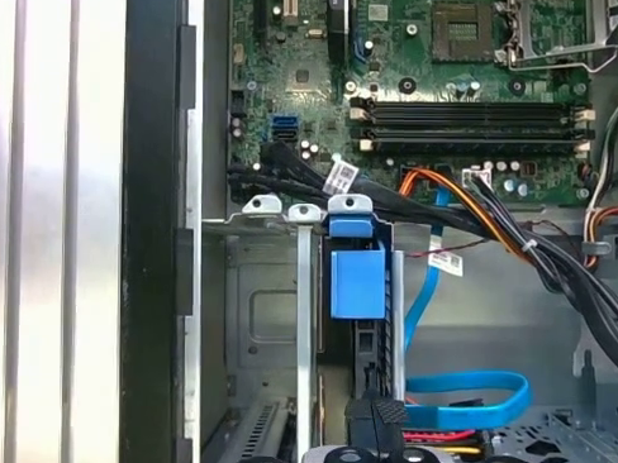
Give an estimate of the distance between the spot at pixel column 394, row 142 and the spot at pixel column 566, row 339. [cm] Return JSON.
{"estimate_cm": 18.6}
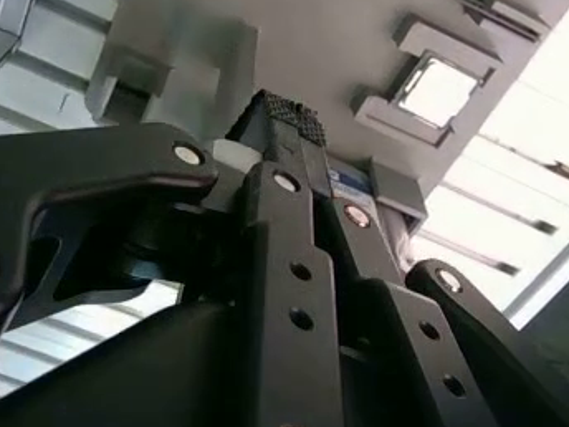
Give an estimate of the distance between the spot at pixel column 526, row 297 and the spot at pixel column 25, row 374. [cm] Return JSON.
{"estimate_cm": 38.5}
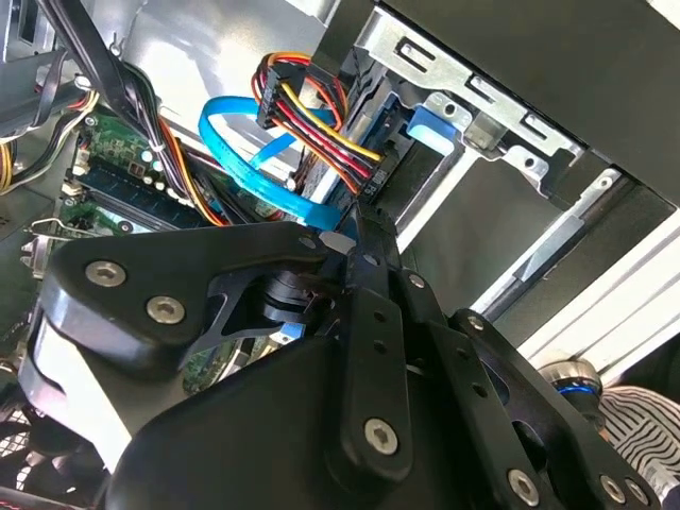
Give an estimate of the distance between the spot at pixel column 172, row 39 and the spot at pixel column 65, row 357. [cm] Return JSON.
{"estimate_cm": 26.8}
